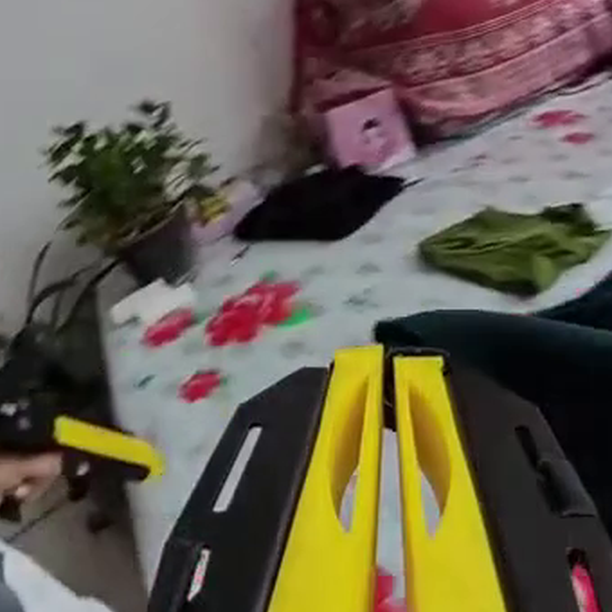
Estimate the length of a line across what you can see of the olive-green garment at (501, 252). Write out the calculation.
Real span ≈ 28.9 cm
Endpoints: (422, 256), (598, 248)
Span in pixels = sqrt((598 - 422)^2 + (256 - 248)^2) = 176 px
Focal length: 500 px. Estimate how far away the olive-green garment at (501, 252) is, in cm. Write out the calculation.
Distance = focal length * real span / span in pixels = 500 * 28.9 / 176 = 82.1 cm
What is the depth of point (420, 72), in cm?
120.5
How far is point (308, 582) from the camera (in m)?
0.068
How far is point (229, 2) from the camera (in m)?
1.289
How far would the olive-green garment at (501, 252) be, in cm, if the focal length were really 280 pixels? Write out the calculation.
Distance = focal length * real span / span in pixels = 280 * 28.9 / 176 = 46.0 cm
